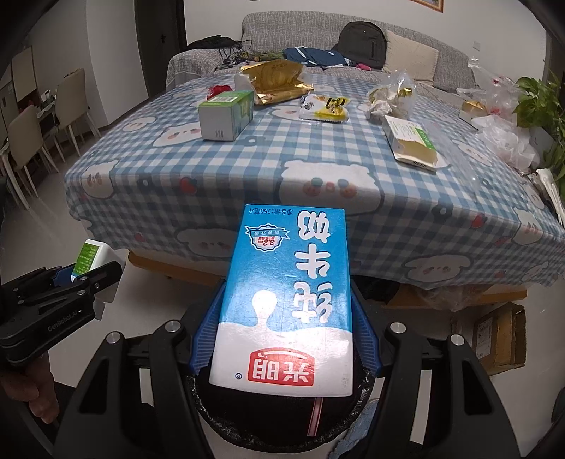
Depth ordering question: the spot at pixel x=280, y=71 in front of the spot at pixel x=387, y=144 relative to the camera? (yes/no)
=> No.
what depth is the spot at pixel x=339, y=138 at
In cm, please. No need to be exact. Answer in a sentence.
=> The spot at pixel x=339, y=138 lies at roughly 26 centimetres from the camera.
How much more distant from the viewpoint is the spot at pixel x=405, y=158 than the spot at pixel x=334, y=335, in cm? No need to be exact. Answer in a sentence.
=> Along the depth axis, the spot at pixel x=405, y=158 lies beyond the spot at pixel x=334, y=335 by 14 centimetres.
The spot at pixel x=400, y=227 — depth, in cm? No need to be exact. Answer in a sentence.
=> The camera sees the spot at pixel x=400, y=227 at a depth of 22 centimetres.
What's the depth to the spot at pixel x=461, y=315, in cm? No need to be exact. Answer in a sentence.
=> The camera depth at the spot at pixel x=461, y=315 is 52 centimetres.
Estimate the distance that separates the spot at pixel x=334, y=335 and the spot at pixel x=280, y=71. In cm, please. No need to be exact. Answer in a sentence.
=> Measured point to point, the spot at pixel x=334, y=335 and the spot at pixel x=280, y=71 are 44 centimetres apart.
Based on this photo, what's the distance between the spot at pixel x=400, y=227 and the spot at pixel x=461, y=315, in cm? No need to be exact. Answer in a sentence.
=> The vector from the spot at pixel x=400, y=227 to the spot at pixel x=461, y=315 has a length of 62 centimetres.
